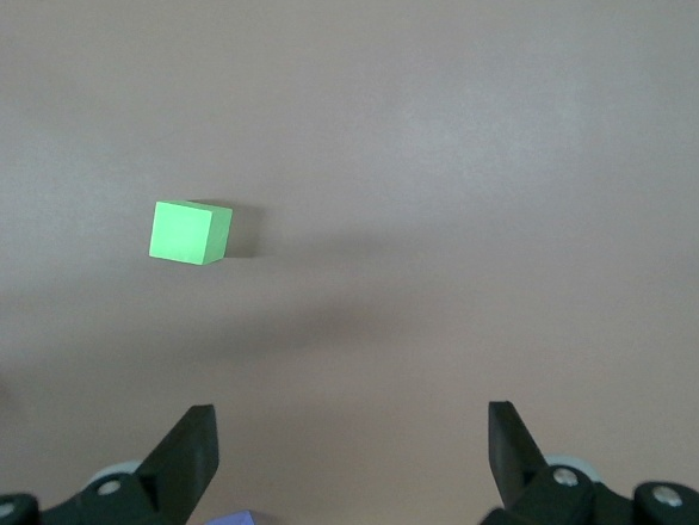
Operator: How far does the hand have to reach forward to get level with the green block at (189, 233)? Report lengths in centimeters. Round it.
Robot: approx. 32 cm
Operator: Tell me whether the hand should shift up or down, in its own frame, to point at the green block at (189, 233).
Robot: up
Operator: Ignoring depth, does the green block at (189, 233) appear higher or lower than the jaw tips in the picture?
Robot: higher
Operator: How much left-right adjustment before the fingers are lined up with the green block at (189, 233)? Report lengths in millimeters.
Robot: left by 187 mm
